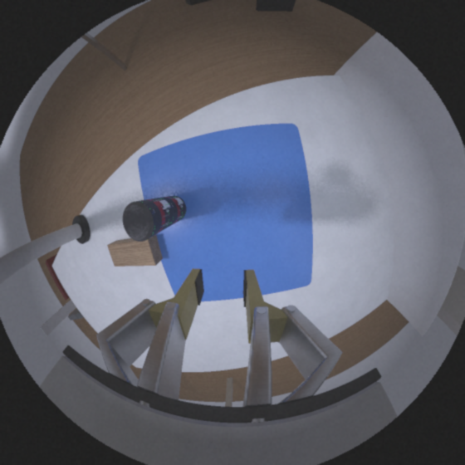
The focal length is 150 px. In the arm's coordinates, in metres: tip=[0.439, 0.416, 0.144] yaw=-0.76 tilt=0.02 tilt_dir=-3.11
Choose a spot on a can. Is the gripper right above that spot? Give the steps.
Can: at (152, 216)
Going straight down, the gripper lands at: (232, 225)
Error right in the image ≈ -0.092 m
Error up in the image ≈ 0.041 m
Image right, in the arm's axes = (cos(yaw), sin(yaw)) = (cos(-0.76), sin(-0.76)) = (0.725, -0.689)
Image up, in the arm's axes = (-sin(yaw), cos(yaw)) = (0.689, 0.725)
Move = error right · image right + error up · image up = -0.092 · (0.725, -0.689) + 0.041 · (0.689, 0.725) = (-0.038, 0.093) m
Goal = tip + move = (0.439, 0.416) + (-0.038, 0.093) = (0.401, 0.509) m
Length of the move = √((-0.038)² + 0.093²) = 0.100 m
Lined up (within 0.02 m)? 0.100 ≥ 0.02, so no
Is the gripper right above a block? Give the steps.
Block: at (135, 252)
Going straight down, the gripper lands at: (232, 225)
Error right in the image ≈ -0.209 m
Error up in the image ≈ -0.051 m
Image right, in the arm's axes = (cos(yaw), sin(yaw)) = (cos(-0.76), sin(-0.76)) = (0.725, -0.689)
Image up, in the arm's axes = (-sin(yaw), cos(yaw)) = (0.689, 0.725)
Move = error right · image right + error up · image up = -0.209 · (0.725, -0.689) + (-0.051) · (0.689, 0.725) = (-0.187, 0.107) m
Goal = tip + move = (0.439, 0.416) + (-0.187, 0.107) = (0.252, 0.523) m
Length of the move = √((-0.187)² + 0.107²) = 0.215 m
Lined up (within 0.02 m)? 0.215 ≥ 0.02, so no
